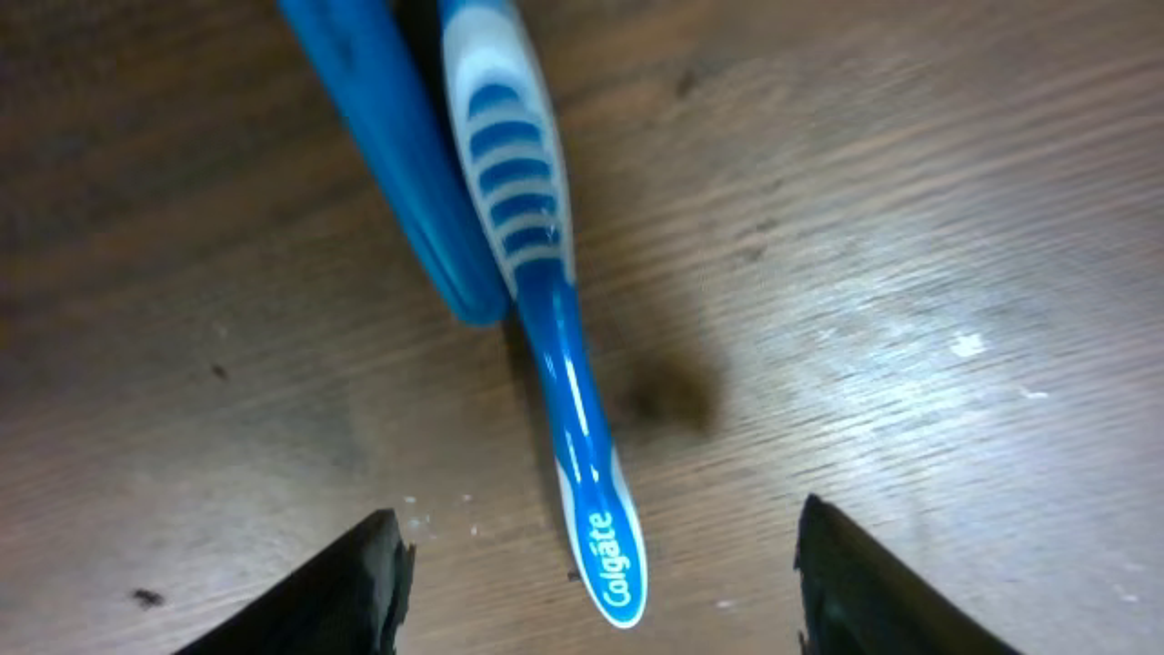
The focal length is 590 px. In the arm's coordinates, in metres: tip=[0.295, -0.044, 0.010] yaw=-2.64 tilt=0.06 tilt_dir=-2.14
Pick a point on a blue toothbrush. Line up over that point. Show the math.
Blue toothbrush: pixel (499, 99)
Where the gripper would land: (572, 498)
Error right in the picture ≈ -0.010 m
Error up in the picture ≈ 0.067 m
Picture right, in the arm's axes = (cos(yaw), sin(yaw)) = (cos(-2.64), sin(-2.64)) = (-0.877, -0.481)
Picture up, in the arm's axes = (-sin(yaw), cos(yaw)) = (0.481, -0.877)
Move = error right × picture right + error up × picture up = -0.010 × (-0.877, -0.481) + 0.067 × (0.481, -0.877) = (0.041, -0.054) m
New position = tip + move = (0.295, -0.044) + (0.041, -0.054) = (0.336, -0.098) m
Distance to move = √(0.041² + (-0.054)²) = 0.068 m
Lined up to begin with (within 0.02 m)? 0.068 ≥ 0.02, so no
